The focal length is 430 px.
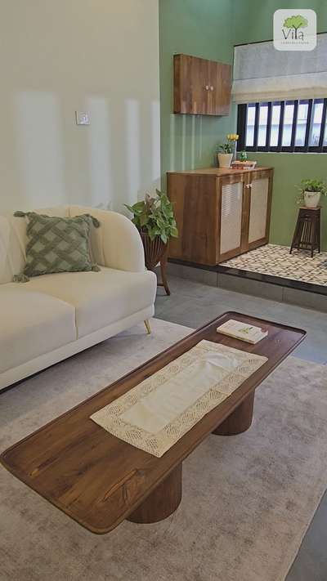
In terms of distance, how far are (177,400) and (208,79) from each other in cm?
378

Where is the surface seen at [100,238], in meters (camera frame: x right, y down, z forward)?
(-0.44, -0.37, 3.08)

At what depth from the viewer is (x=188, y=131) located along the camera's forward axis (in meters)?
4.46

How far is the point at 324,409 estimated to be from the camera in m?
2.17

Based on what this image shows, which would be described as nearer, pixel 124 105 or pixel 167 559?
pixel 167 559

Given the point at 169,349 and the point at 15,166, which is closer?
the point at 169,349

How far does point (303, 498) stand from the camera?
65.1 inches

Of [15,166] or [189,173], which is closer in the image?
[15,166]

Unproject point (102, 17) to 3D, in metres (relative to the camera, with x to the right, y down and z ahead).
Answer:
(-0.46, -2.07, 3.29)

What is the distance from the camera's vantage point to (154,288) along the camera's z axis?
116 inches

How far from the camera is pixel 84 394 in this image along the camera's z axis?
2.32 meters

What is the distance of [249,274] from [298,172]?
5.11ft

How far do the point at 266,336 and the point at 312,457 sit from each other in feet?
1.87

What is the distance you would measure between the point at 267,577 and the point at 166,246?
104 inches

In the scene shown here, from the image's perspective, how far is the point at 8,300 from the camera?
237 centimetres

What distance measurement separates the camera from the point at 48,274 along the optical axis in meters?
2.83

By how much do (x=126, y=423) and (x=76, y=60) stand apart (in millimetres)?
2797

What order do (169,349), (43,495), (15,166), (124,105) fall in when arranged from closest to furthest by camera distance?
1. (43,495)
2. (169,349)
3. (15,166)
4. (124,105)

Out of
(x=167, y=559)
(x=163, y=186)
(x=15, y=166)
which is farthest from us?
(x=163, y=186)

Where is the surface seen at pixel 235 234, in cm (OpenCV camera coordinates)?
(74, -58, 451)

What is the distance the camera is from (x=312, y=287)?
360 cm

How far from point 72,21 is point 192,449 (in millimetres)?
3070

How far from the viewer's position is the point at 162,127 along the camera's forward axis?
414 cm
